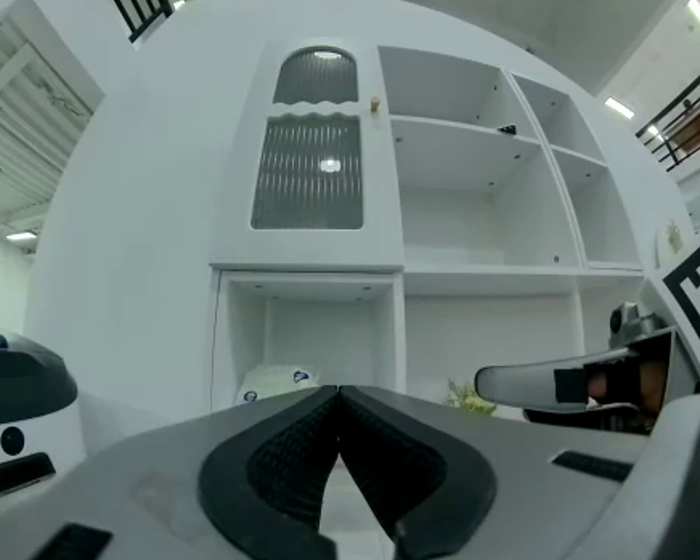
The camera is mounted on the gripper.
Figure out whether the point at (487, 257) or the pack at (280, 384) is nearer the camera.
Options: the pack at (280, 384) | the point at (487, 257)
the pack at (280, 384)

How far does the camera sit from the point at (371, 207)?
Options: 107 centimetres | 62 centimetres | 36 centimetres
36 centimetres

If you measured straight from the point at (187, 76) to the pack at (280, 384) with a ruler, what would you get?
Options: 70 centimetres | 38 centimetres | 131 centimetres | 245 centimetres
131 centimetres

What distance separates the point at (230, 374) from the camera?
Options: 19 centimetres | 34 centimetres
34 centimetres

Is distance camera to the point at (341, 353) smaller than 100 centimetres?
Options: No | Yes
Yes

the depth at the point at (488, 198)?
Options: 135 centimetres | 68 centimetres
68 centimetres

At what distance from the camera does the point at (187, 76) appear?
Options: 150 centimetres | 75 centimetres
75 centimetres

